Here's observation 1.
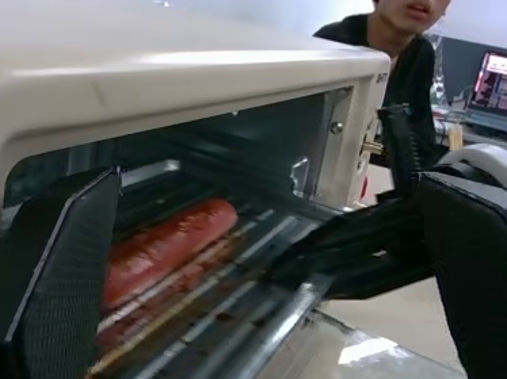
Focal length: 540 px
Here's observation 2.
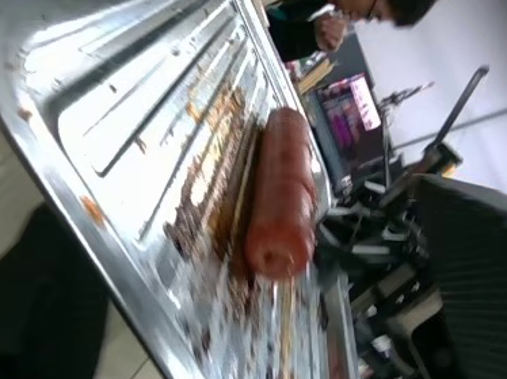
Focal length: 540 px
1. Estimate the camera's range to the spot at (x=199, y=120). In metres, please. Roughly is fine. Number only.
0.14
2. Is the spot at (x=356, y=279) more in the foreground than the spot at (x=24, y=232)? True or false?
False
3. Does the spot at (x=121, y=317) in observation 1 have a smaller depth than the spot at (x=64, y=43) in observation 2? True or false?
False
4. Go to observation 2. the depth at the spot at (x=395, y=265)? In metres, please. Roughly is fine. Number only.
0.26
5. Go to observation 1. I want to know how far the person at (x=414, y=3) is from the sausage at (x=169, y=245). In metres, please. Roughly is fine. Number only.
0.89
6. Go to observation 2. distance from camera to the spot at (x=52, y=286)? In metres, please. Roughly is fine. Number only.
0.07
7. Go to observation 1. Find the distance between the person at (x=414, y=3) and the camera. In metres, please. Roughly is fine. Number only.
0.98
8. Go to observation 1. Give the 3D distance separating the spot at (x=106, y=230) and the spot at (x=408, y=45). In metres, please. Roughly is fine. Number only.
1.02
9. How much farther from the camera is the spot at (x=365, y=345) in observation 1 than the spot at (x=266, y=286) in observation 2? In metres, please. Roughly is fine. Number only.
0.23
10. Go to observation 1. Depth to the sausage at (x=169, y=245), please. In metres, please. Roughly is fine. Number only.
0.25
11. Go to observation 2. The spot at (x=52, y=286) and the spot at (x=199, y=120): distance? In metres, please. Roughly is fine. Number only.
0.08
